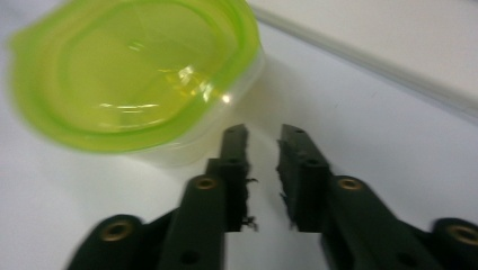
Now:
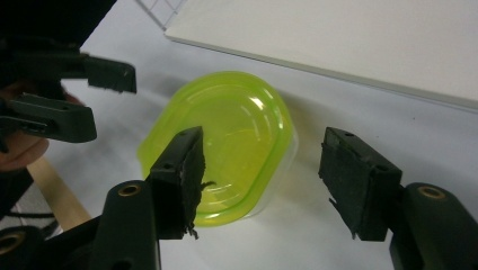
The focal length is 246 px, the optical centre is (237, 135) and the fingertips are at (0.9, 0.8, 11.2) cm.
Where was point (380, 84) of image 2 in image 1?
[348, 54]
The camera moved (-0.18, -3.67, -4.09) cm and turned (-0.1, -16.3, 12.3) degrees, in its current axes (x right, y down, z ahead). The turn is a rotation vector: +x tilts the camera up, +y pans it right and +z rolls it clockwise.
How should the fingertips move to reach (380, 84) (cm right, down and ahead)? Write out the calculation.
Match in image 1: (348, 54)
Lens distortion: small
Without the rotation = (348, 54) rotated by (0.1, 16.3, -12.3) degrees = (421, 4)
Parallax in y = 4 - 84 = -80 px
Pixels from centre = 4 - 135 = -131 px
Depth = (focal length * move down - pixels from centre * move ahead) / parallax = (246 * (-3.67) - (-131) * (-4.09)) / (-80) = (-902.82 - 535.79) / (-80) = -1438.61 / (-80) = 18.0 cm
Right of the camera = (x - centre x) * depth / focal length = (380 - 237) * 18.0 / 246 = 10.5 cm
Down from the camera = (y - centre y) * depth / focal length = (84 - 135) * 18.0 / 246 = -3.7 cm
From the fingertips = (right, down, depth) - fingertips = (10.5, -3.7, 18.0) - (0.9, 0.8, 11.2) = (9.6, -4.5, 6.8) cm
If I closed now, would that point be between the fingertips? no
